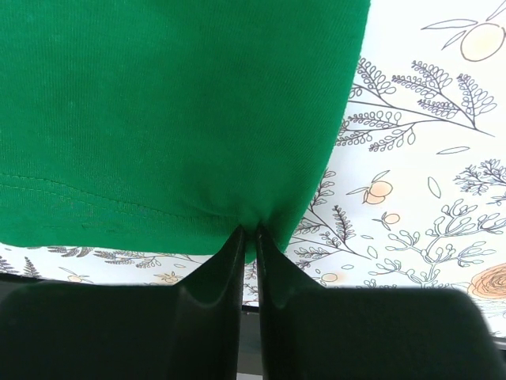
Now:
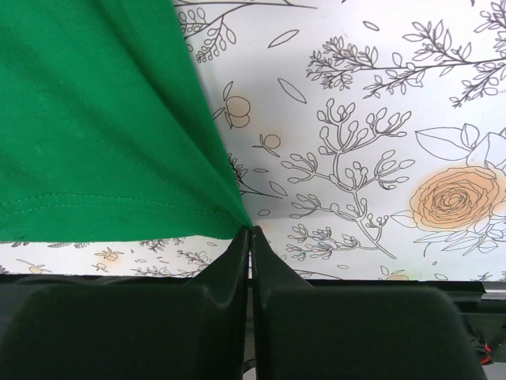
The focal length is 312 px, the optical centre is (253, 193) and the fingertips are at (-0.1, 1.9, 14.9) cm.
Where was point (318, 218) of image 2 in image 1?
[391, 277]
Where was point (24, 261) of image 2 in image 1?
[67, 270]
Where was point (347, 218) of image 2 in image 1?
[415, 281]
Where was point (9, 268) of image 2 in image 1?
[44, 274]
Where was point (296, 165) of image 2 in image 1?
[400, 239]
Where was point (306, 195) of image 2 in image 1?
[393, 260]
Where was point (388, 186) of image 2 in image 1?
[463, 264]
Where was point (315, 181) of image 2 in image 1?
[408, 252]
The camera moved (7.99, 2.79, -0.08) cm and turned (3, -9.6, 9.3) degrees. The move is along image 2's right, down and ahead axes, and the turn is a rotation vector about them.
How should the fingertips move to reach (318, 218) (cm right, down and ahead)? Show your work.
Same point in image 1: (391, 277)
Lens distortion: small
Corrected for the turn = (391, 277) rotated by (-3, 9.6, -9.3) degrees = (477, 273)
Shift in x = 477 − 318 = 159 px
Pixels from centre = 477 − 253 = 224 px
Depth = (focal length × move right − pixels from centre × move ahead) / shift = (312 × 7.99 − 224 × (-0.08)) / 159 = (2492.88 − (-17.92)) / 159 = 2510.8 / 159 = 15.8 cm
Right of the camera = (x − centre x) × depth / focal length = (318 − 253) × 15.8 / 312 = 3.3 cm
Down from the camera = (y − centre y) × depth / focal length = (218 − 193) × 15.8 / 312 = 1.3 cm
Offset = (right, down, depth) − fingertips = (3.3, 1.3, 15.8) − (-0.1, 1.9, 14.9) = (3.4, -0.6, 0.9) cm
Between the fingers? maybe
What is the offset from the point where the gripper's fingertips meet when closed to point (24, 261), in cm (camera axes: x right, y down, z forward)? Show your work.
Same point in image 1: (67, 270)
Lens distortion: small
Corrected for the turn = (67, 270) rotated by (-3, 9.6, -9.3) degrees = (144, 304)
Shift in x = 144 − 24 = 120 px
Pixels from centre = 144 − 253 = -109 px
Depth = (focal length × move right − pixels from centre × move ahead) / shift = (312 × 7.99 − (-109) × (-0.08)) / 120 = (2492.88 − 8.72) / 120 = 2484.16 / 120 = 20.7 cm
Right of the camera ≈ -15.4 cm
Down from the camera ≈ 4.6 cm
Offset = (right, down, depth) − fingertips = (-15.4, 4.6, 20.7) − (-0.1, 1.9, 14.9) = (-15.3, 2.7, 5.8) cm
Between the fingers? no
